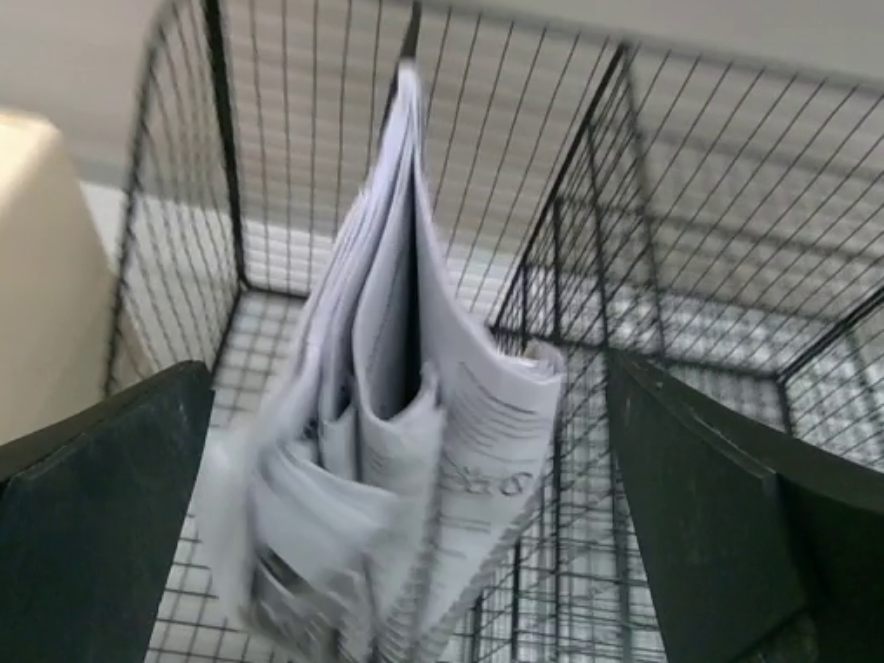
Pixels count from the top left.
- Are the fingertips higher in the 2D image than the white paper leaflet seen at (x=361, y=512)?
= Yes
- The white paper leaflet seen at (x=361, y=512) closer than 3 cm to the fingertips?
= No
